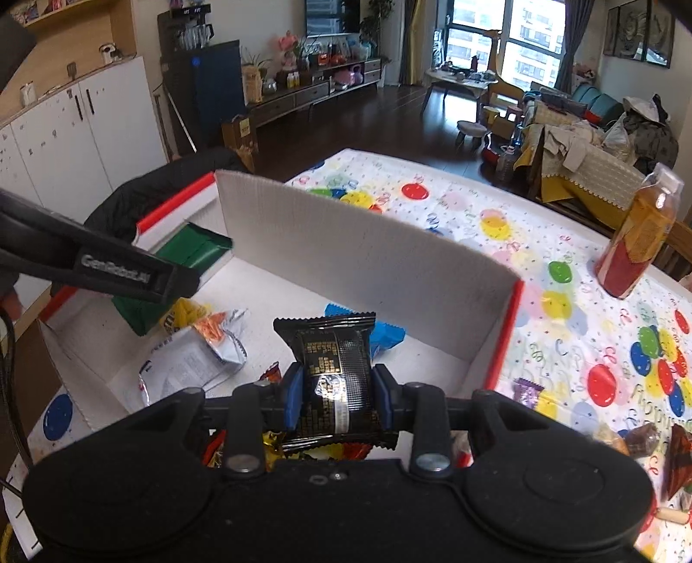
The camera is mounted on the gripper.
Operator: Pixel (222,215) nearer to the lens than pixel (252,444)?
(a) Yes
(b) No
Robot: b
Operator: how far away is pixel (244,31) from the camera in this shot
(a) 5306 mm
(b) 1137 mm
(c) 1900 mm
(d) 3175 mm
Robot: c
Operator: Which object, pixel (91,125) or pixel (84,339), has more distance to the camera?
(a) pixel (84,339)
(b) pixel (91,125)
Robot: b
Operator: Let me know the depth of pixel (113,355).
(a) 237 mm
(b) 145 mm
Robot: a
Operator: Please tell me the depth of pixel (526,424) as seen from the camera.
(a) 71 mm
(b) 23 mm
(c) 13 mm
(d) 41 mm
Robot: a
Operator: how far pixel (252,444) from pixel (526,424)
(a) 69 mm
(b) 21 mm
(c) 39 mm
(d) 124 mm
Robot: a
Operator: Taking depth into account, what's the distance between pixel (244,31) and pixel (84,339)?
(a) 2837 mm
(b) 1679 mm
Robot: a
